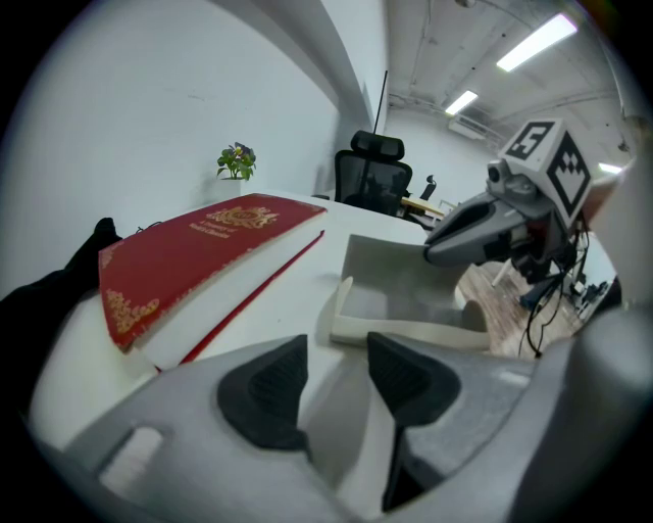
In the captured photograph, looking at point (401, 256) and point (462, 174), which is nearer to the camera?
point (401, 256)

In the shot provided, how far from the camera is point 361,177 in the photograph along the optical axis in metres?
0.900

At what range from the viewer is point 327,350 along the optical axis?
10.5 cm

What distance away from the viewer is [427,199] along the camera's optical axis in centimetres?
247.1

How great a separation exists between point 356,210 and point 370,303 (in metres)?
0.368

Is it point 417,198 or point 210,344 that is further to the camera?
point 417,198

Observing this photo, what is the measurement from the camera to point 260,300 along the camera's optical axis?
13.3 cm

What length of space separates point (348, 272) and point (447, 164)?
4.691m

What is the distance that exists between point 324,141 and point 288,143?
0.422m

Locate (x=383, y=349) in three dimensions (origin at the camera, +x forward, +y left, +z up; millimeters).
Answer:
(75, -29, -49)

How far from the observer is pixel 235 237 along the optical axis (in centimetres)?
12.9

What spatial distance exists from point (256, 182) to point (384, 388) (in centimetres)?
62.9

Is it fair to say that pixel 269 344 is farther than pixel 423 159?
No

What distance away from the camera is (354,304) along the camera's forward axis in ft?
0.475

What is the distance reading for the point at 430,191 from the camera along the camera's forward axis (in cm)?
238.9

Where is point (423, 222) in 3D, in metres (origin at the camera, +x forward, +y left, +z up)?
(0.636, -0.429, 0.179)

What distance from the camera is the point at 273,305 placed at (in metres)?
0.132

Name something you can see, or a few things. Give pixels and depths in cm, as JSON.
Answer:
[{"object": "case", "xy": [408, 297], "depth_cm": 16.0}]
